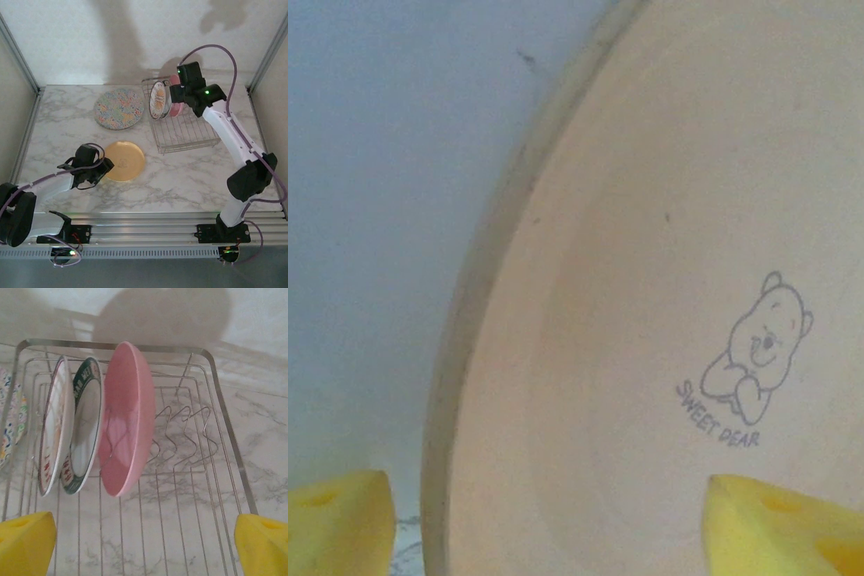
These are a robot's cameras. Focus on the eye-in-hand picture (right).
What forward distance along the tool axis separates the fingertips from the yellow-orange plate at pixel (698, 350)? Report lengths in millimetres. 43 mm
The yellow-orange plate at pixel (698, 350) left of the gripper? no
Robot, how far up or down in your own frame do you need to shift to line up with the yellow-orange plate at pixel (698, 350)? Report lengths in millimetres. up by 5 mm
